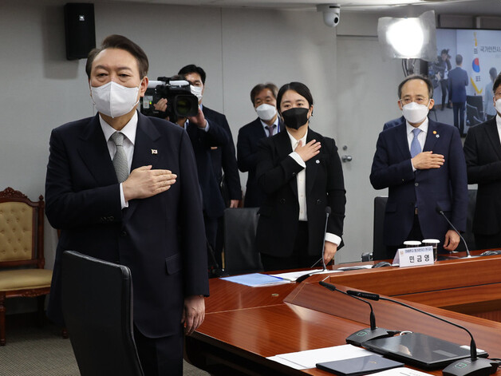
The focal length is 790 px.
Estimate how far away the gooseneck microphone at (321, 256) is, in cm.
342.9
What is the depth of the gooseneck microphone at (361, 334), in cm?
217.4
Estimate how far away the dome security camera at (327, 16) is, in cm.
632.4
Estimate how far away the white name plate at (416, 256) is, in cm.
327.7
